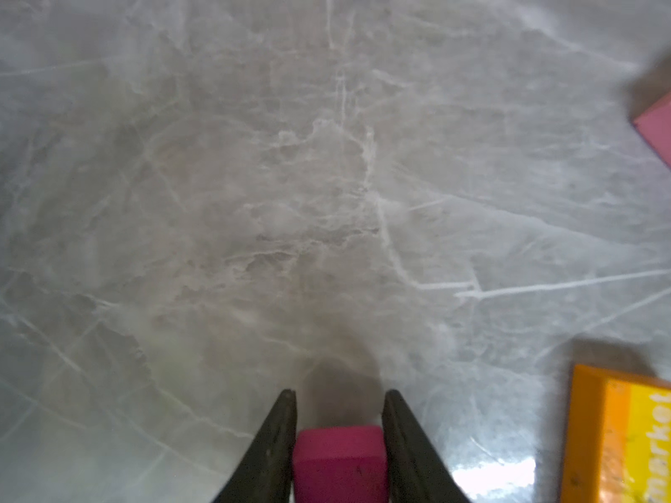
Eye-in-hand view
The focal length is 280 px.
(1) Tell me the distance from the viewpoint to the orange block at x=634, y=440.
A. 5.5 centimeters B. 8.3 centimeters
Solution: B. 8.3 centimeters
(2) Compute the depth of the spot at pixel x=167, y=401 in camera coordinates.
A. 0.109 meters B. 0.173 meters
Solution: A. 0.109 meters
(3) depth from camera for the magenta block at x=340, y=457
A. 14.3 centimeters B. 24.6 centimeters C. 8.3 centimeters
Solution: C. 8.3 centimeters
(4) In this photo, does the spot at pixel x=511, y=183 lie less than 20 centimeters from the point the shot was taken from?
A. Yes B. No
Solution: A. Yes
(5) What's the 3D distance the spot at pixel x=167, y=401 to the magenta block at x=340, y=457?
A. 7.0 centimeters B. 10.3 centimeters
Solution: A. 7.0 centimeters
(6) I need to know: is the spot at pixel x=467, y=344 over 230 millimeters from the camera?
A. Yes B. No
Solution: B. No
